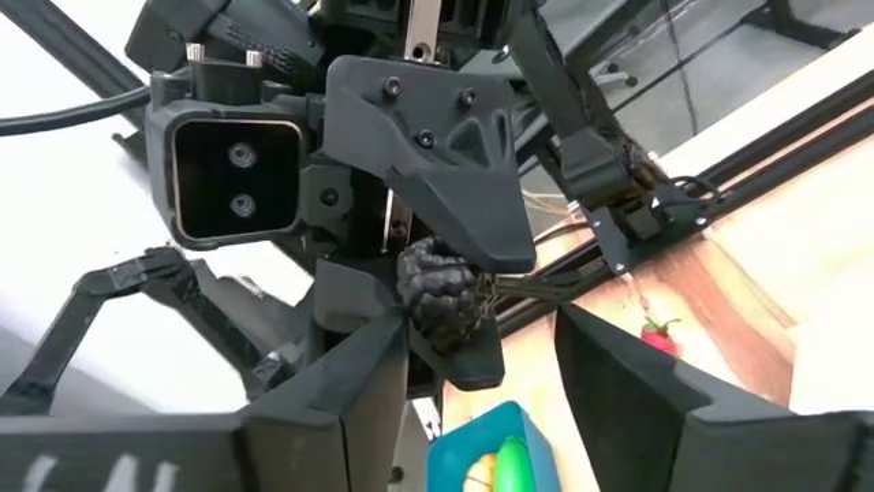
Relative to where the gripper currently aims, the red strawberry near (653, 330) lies 21 centimetres right and 19 centimetres down.
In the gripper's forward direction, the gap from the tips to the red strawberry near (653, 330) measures 31 centimetres.
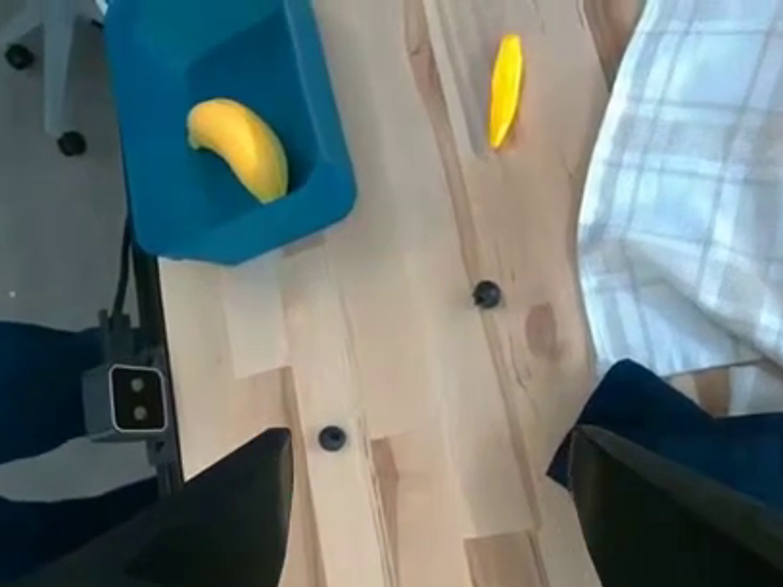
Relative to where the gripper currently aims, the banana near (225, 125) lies 11 centimetres left and 5 centimetres up.
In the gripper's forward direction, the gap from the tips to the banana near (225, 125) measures 32 centimetres.
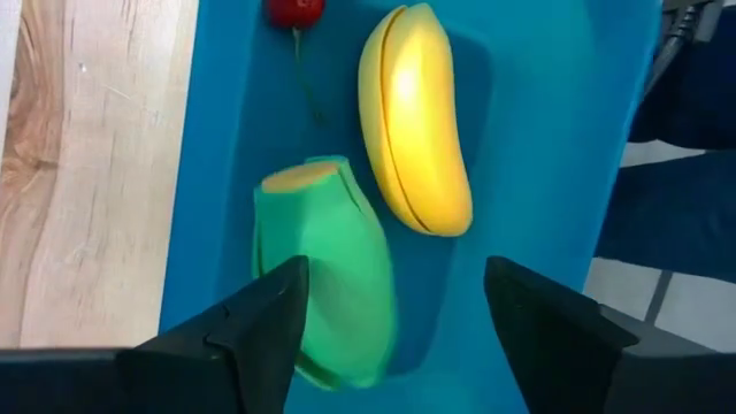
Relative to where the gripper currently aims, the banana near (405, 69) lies 0 centimetres right and 6 centimetres up.
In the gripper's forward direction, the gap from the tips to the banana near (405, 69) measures 4 centimetres.
